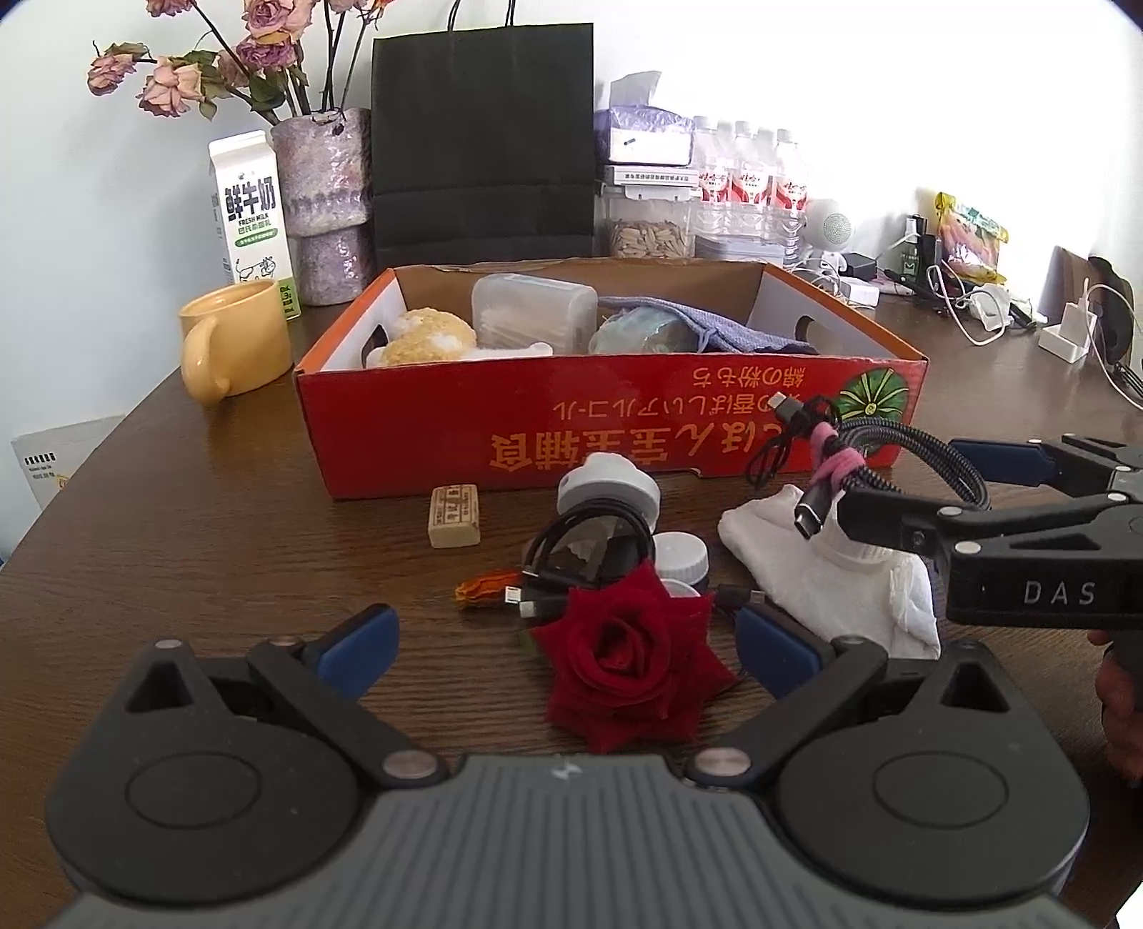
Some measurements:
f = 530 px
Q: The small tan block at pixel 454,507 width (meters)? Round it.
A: 0.02 m
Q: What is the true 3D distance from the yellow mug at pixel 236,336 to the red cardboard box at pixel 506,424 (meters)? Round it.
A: 0.27 m
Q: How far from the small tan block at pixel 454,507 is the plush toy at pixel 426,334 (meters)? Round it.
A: 0.11 m
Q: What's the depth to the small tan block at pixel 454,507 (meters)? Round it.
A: 0.23 m
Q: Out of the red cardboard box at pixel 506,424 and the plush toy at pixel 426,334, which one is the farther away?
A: The plush toy
